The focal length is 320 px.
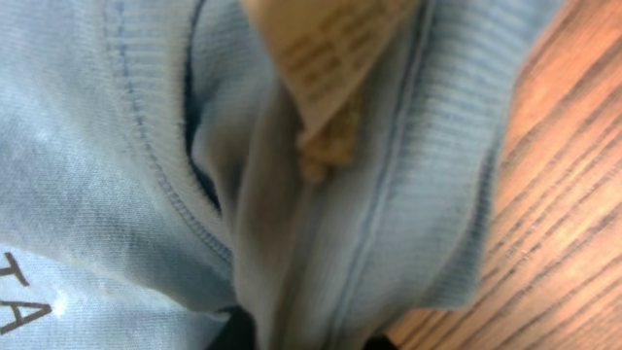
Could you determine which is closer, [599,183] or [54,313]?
[599,183]

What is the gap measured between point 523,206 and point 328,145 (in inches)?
2.25

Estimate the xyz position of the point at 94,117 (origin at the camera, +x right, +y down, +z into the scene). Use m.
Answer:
(-0.066, -0.018, 0.094)

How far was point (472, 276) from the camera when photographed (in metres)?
0.095

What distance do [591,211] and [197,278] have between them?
0.394 feet

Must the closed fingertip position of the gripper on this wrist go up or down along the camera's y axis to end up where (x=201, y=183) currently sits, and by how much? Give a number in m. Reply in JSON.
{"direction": "up", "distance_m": 0.031}

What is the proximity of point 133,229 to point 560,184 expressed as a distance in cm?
12.8

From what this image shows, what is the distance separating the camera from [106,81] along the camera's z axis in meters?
0.089

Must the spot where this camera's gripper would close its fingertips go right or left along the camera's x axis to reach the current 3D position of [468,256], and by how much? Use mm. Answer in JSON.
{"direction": "right", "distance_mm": 48}

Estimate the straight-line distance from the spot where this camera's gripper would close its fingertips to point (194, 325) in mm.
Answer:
54

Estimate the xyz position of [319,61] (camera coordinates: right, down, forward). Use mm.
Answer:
(2, -29, 79)

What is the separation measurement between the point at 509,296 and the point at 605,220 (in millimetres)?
33

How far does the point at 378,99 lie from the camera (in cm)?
7.8

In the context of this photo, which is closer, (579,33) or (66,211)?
(579,33)

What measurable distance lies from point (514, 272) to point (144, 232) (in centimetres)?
11.7

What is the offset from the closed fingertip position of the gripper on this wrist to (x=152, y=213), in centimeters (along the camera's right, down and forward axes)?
(-5.1, -2.1, 0.7)

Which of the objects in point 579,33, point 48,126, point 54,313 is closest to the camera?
point 579,33

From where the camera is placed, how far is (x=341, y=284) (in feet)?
0.268

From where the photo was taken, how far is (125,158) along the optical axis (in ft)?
0.318

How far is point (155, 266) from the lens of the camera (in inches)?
4.24

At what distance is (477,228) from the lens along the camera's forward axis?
9.1 centimetres

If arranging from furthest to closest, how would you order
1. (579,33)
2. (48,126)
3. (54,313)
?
(54,313) → (48,126) → (579,33)

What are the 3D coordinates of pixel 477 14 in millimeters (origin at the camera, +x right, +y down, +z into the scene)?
(39, -38, 73)

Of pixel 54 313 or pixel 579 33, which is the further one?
pixel 54 313

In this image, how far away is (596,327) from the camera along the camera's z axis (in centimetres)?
9.2

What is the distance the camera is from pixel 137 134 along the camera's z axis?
0.093 m
